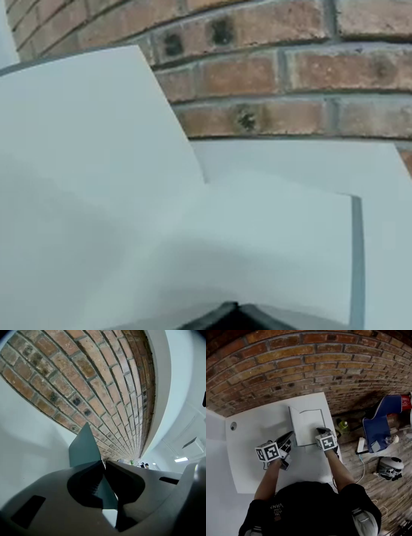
Quick sanity check: the white page located at column 270, row 228 more than 30 centimetres out from the camera? (Y/N)
N.

How far apart are the white page located at column 270, row 228 and pixel column 200, row 185 in real space, point to point?
9.2 centimetres.

I'd like to know how much farther pixel column 331, row 109 is than pixel column 381, row 302 from where the camera is.
17.4 centimetres.

distance from camera to pixel column 279, row 8?
23.7 centimetres.

Please identify which of pixel column 375, row 323 and pixel column 325, row 273 is nearest the camera.
Pixel column 375, row 323.

What's the range from the camera to pixel column 303, row 271?
11.9 centimetres.

What's the depth to pixel column 200, row 185?
23.1 centimetres.

